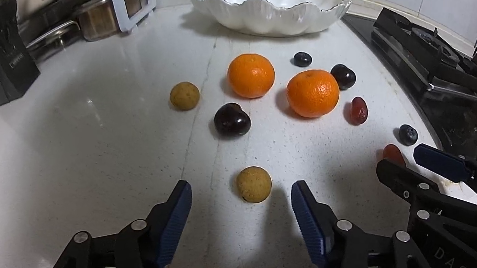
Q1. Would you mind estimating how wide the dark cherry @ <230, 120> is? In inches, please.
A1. Around 1.0in.

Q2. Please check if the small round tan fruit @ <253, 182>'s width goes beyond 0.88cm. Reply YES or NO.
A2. YES.

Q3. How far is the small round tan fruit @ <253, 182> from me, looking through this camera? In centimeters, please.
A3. Around 12.7cm.

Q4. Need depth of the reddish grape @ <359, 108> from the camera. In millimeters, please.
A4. Around 172mm.

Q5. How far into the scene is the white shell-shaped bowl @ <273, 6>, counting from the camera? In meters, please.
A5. Around 0.220m.

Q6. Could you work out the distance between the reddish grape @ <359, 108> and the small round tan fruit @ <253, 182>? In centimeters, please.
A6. Around 12.2cm.

